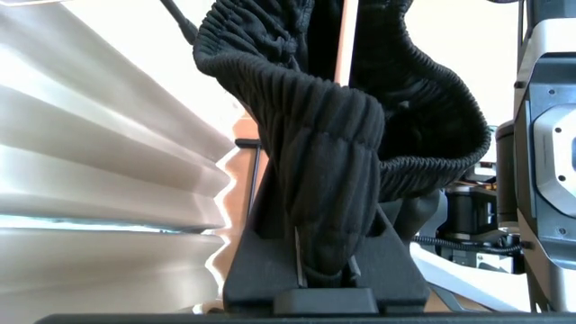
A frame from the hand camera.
pixel column 112, row 106 camera range:
0.782 metres
pixel column 36, row 231 depth estimate:
0.549 metres
camera-to-pixel column 556, row 247 distance:
0.346 metres
camera depth of pixel column 442, row 51:
1.321 metres
range to pixel column 200, row 269:
1.197 metres
closer one (pixel column 139, row 89, pixel column 40, row 36):
Pixel column 40, row 36
